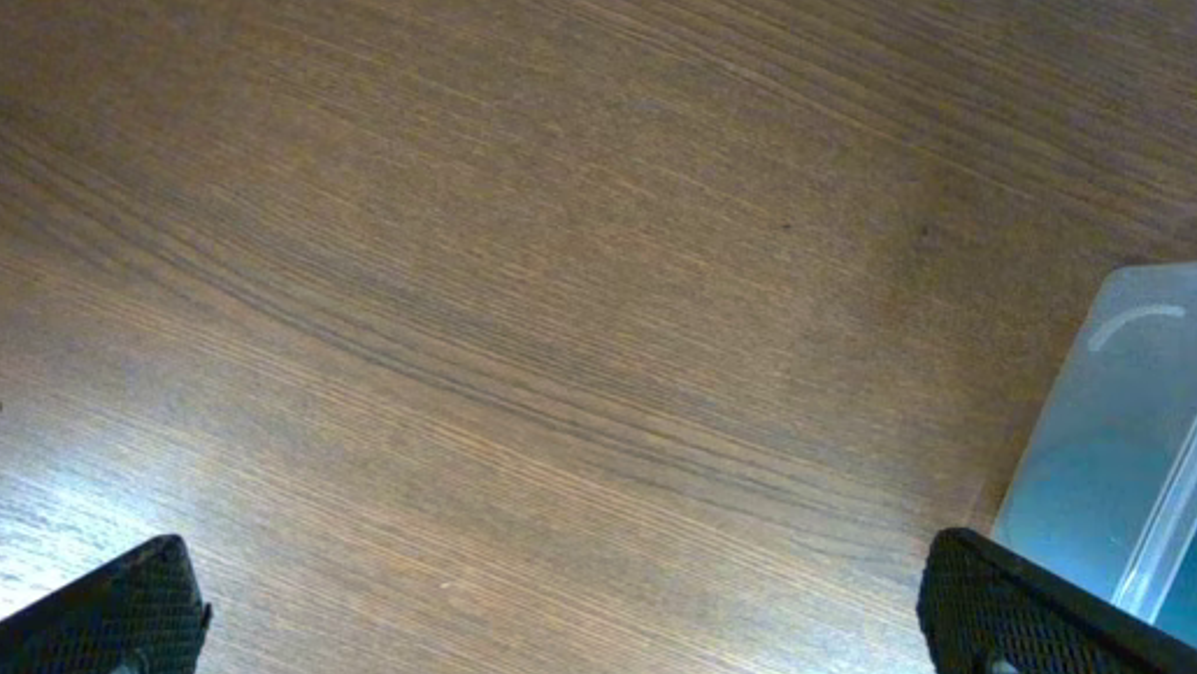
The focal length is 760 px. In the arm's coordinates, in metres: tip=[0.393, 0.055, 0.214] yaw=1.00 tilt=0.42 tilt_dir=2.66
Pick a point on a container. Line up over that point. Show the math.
Container: at (1158, 498)
Spot straight below the gripper: (586, 364)
Error right in the image: about 0.160 m
Error up in the image: about -0.024 m
Image right, in the arm's axes = (cos(yaw), sin(yaw)) = (cos(1.00), sin(1.00)) = (0.540, 0.841)
Image up, in the arm's axes = (-sin(yaw), cos(yaw)) = (-0.841, 0.540)
Move = error right * image right + error up * image up = 0.160 * (0.540, 0.841) + (-0.024) * (-0.841, 0.540) = (0.107, 0.122) m
New position = tip + move = (0.393, 0.055) + (0.107, 0.122) = (0.500, 0.177) m
Length of the move = sqrt(0.107^2 + 0.122^2) = 0.162 m
Lined up to begin with (within 0.02 m)? 0.162 >= 0.02, so no
